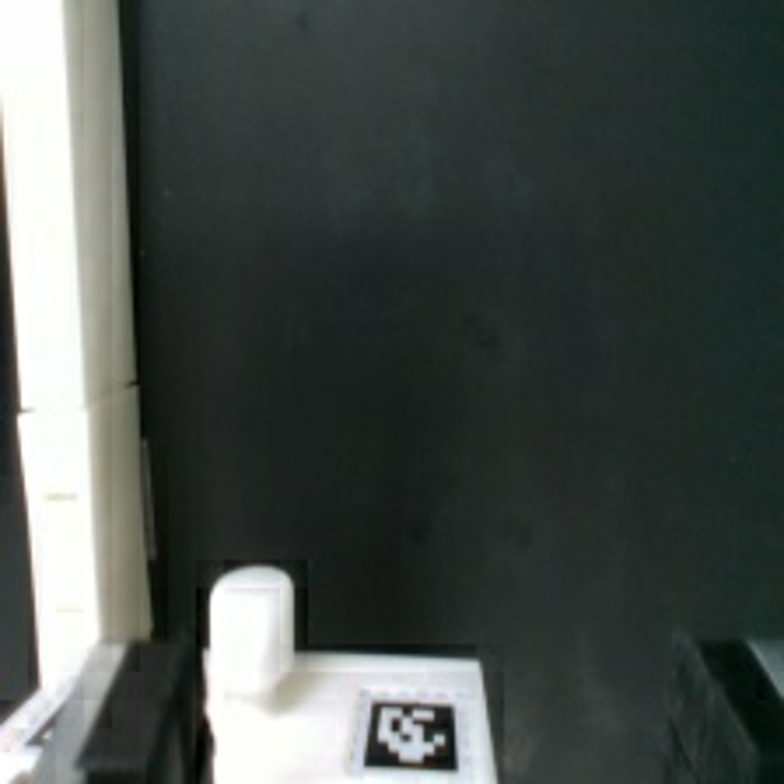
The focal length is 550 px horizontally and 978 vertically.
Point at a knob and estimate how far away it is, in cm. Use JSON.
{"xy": [253, 631], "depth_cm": 13.6}
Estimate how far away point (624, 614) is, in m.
0.192
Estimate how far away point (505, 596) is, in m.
0.194
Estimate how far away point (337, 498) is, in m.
0.195
